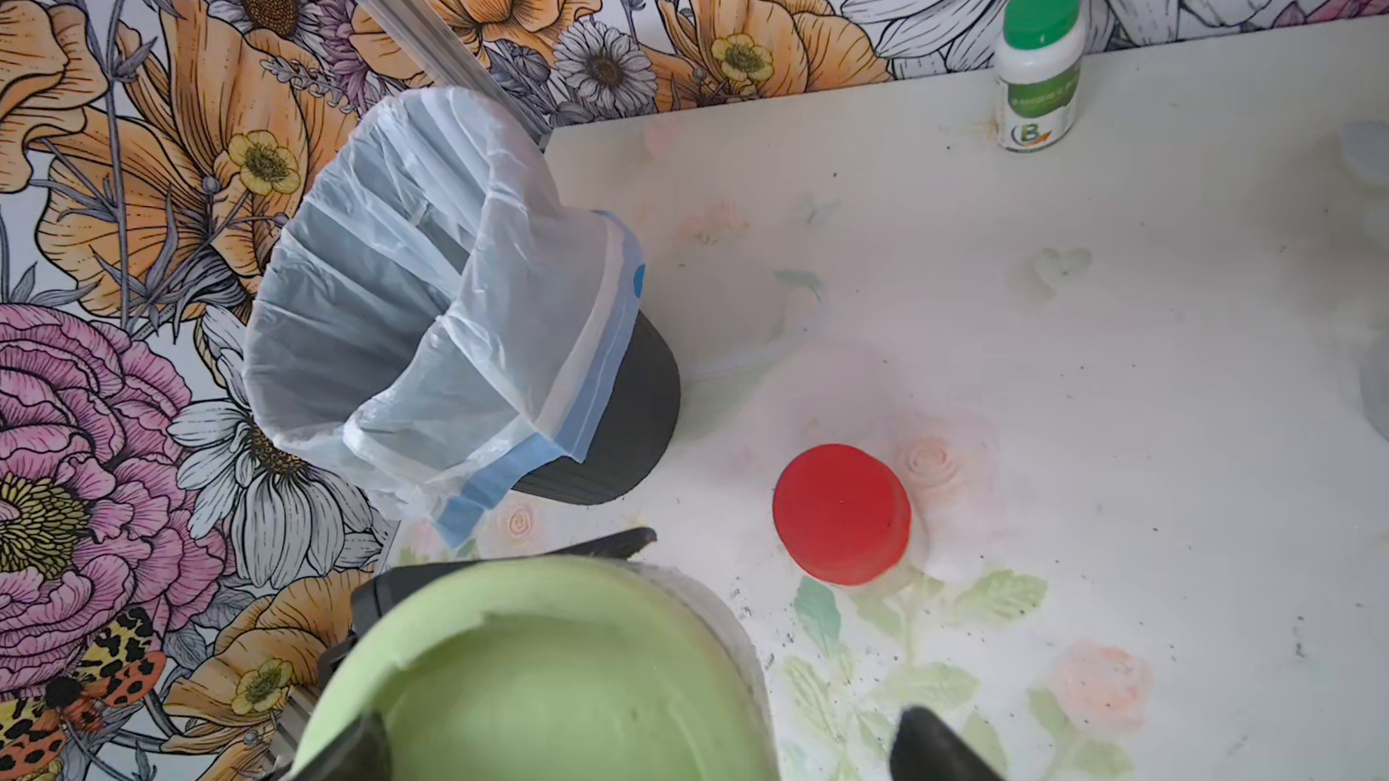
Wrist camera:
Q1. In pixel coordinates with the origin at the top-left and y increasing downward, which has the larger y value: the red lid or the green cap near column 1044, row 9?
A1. the red lid

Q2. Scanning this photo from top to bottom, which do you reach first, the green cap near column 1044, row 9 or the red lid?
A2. the green cap

